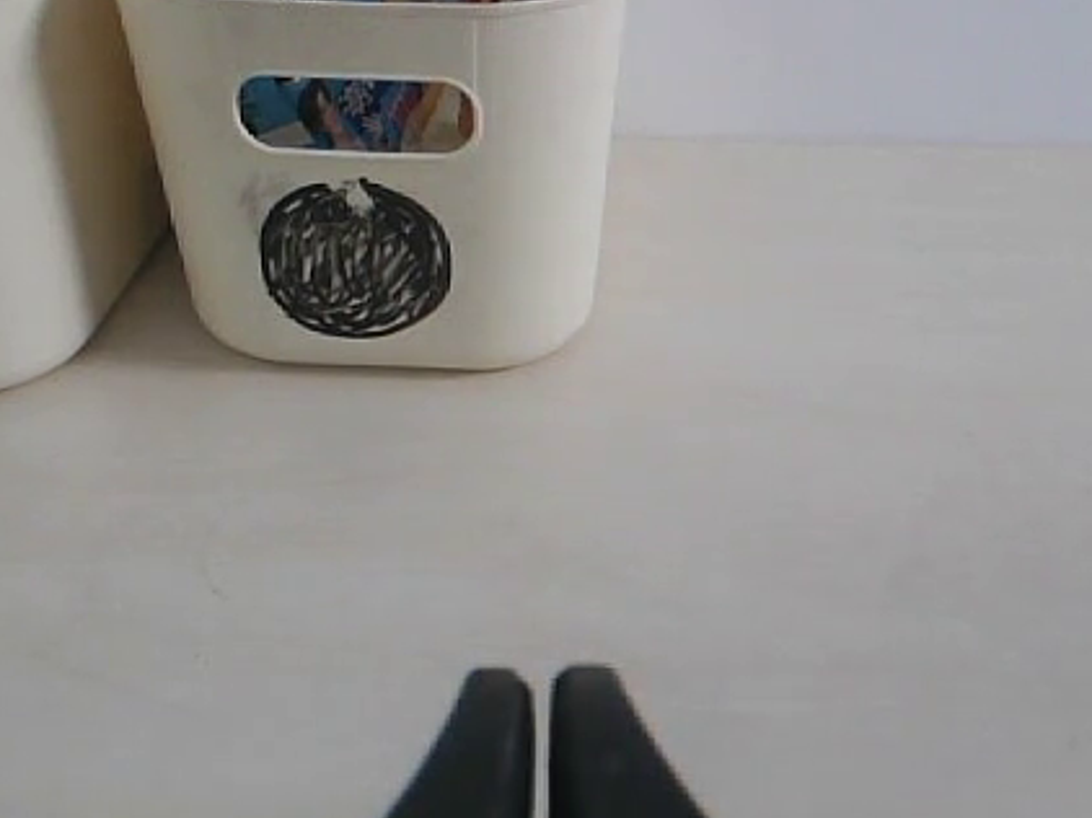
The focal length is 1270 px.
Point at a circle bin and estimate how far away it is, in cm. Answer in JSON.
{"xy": [498, 221], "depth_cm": 43.8}
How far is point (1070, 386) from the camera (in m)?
0.480
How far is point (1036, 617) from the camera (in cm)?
38.0
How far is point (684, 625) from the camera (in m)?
0.375
